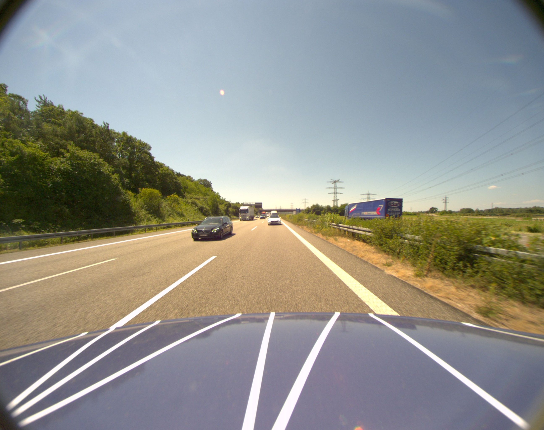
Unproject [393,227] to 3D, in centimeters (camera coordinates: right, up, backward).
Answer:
(451, -40, -715)

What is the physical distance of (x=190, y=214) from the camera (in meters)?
39.9

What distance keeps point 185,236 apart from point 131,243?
3762 mm

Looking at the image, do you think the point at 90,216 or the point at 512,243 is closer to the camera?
the point at 512,243

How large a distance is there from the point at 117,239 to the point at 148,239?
2841 millimetres

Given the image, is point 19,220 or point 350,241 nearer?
point 350,241

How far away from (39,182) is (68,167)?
2419 millimetres

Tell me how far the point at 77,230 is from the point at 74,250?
7.73 metres

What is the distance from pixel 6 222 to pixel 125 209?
34.3ft

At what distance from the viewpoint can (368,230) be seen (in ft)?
27.9

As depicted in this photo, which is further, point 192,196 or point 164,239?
point 192,196

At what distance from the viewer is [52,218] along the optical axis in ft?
50.7

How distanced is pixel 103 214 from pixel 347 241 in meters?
23.4

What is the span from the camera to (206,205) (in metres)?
49.0

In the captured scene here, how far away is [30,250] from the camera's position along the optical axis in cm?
1142

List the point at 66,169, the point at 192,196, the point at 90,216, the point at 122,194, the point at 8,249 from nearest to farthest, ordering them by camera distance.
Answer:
the point at 8,249 → the point at 66,169 → the point at 90,216 → the point at 122,194 → the point at 192,196

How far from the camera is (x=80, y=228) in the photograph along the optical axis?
642 inches

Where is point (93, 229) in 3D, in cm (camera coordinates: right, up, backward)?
(-1570, -106, -1674)

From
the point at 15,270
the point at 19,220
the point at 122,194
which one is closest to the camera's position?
the point at 15,270

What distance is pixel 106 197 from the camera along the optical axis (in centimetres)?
1930

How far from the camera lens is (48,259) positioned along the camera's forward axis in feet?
26.7

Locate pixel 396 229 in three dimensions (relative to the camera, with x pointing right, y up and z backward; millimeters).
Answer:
(4293, -422, -6668)

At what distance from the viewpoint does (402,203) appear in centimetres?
2560
